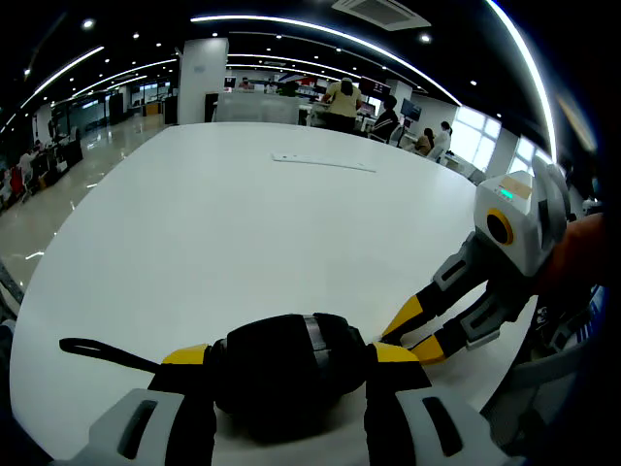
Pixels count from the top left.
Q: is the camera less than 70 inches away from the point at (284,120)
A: Yes.
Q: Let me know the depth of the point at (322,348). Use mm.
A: The point at (322,348) sits about 81 millimeters away.
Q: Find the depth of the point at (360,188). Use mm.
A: About 420 millimeters.
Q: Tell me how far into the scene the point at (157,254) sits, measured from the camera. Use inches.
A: About 7.7 inches from the camera.
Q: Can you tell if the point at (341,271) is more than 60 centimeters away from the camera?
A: No.
